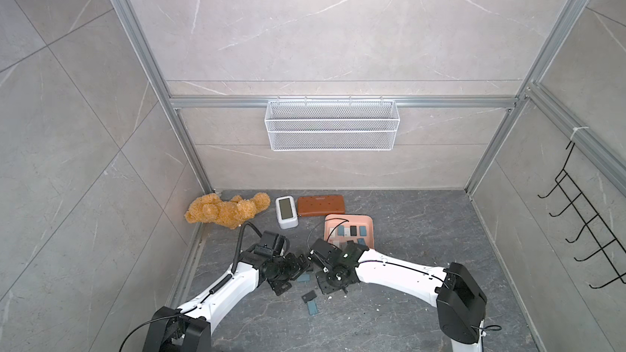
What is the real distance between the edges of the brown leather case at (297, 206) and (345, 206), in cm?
20.3
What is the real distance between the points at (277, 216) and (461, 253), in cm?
72.2
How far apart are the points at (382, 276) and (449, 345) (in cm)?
45.6
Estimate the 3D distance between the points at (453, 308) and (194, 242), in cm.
100.3
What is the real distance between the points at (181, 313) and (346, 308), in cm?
55.9
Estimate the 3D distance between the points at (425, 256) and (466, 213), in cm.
31.0
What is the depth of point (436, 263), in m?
1.008
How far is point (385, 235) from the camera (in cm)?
108.1
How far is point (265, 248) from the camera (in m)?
0.694
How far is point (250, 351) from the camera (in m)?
0.813
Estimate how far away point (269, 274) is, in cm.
66.2
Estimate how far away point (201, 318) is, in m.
0.450
